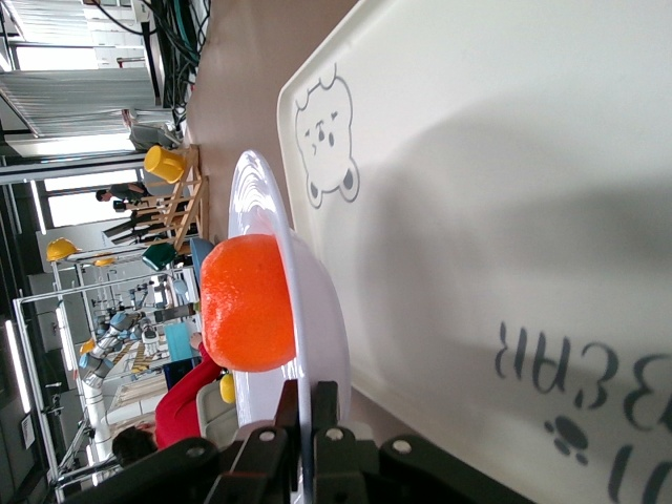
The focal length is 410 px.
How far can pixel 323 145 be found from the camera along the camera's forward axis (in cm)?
33.5

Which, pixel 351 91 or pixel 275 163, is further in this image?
pixel 275 163

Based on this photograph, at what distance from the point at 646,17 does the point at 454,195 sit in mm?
102

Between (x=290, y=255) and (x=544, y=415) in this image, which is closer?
(x=290, y=255)

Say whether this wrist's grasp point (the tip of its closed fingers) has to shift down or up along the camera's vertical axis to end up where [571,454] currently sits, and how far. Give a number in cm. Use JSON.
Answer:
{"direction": "down", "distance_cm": 2.5}

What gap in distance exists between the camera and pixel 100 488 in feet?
0.31

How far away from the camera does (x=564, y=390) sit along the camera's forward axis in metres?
0.17

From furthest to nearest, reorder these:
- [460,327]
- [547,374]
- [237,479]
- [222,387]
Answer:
[222,387]
[460,327]
[547,374]
[237,479]

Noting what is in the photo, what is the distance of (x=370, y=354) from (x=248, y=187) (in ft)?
0.56

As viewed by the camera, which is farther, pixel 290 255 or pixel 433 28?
pixel 433 28

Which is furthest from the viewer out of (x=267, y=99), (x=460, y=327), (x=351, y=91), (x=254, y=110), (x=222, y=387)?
(x=222, y=387)

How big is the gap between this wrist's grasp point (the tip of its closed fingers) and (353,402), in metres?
0.24

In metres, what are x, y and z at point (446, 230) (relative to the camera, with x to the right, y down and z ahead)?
(0.058, -0.012, 0.217)

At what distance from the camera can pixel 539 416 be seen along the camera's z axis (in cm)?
18.3

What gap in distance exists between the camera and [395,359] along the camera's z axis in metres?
0.29

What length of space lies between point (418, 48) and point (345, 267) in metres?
0.18

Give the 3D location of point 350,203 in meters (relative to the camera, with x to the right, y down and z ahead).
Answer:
(0.009, -0.038, 0.310)

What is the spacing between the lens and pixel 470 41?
17.9cm

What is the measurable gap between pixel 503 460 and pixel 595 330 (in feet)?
0.32

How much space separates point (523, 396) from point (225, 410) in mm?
1778

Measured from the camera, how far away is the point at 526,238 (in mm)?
172

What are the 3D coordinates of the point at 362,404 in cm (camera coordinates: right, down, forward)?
(2.2, 13.8, 37.1)

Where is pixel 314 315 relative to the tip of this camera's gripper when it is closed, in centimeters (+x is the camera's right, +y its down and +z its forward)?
(0.1, -3.5, -0.3)

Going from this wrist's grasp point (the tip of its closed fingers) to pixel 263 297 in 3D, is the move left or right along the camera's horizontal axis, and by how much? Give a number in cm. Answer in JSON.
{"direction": "left", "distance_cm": 2.4}

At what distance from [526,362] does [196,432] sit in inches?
75.37

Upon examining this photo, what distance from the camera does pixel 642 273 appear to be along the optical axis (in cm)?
13.3

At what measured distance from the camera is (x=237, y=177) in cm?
24.0
